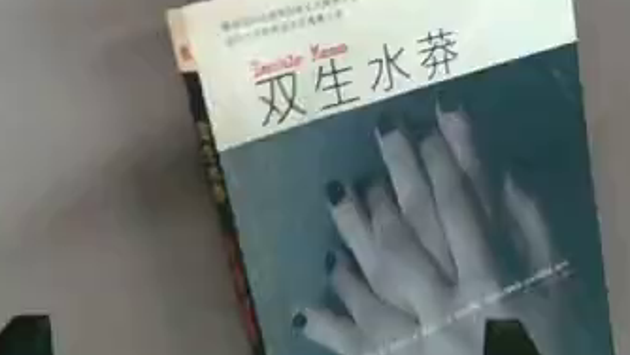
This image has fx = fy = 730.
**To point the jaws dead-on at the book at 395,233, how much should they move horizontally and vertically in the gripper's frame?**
3.9 cm to the right, 2.0 cm down

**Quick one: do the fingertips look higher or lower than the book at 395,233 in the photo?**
lower

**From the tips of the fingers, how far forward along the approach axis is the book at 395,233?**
12.8 cm

